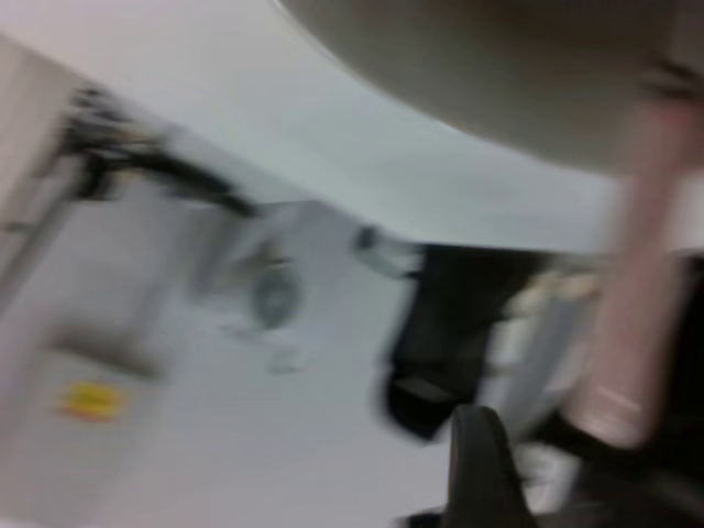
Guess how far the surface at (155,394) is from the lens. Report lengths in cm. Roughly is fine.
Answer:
The camera is 275cm from the surface at (155,394).
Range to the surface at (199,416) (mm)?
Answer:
The camera is 2819mm from the surface at (199,416).
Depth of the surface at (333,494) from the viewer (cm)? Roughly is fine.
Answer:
Its depth is about 267cm.
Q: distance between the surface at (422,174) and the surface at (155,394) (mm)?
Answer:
Around 2472mm, point to point.
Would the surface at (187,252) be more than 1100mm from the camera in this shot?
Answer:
Yes
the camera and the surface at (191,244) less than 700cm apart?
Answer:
Yes
